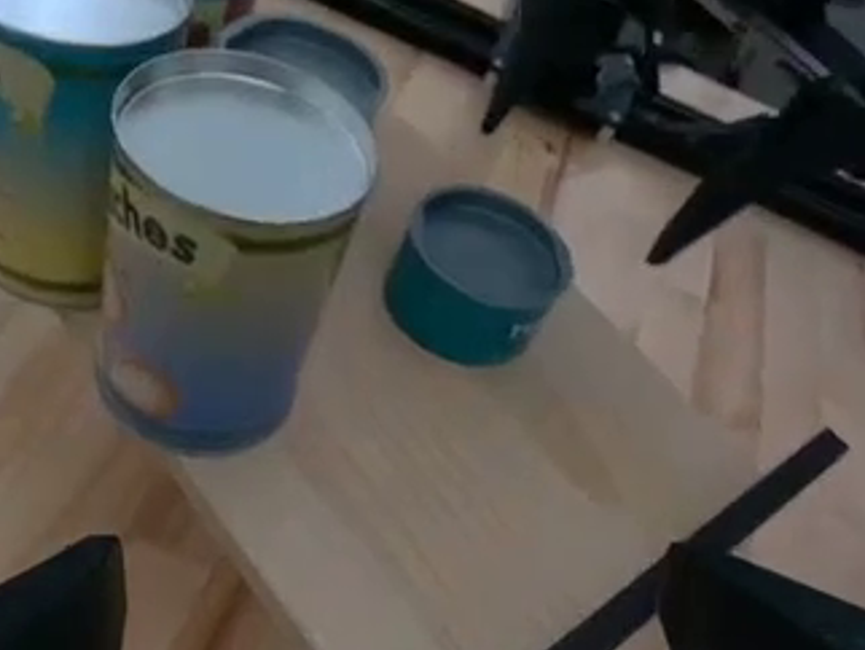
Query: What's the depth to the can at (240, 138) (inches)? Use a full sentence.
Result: The range from the camera to the can at (240, 138) is 8.7 inches.
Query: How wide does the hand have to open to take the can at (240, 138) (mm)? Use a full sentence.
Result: Side to side, the width of the can at (240, 138) is about 61 millimeters.
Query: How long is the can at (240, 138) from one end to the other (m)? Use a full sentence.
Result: The span of the can at (240, 138) along its longest direction is 0.114 meters.
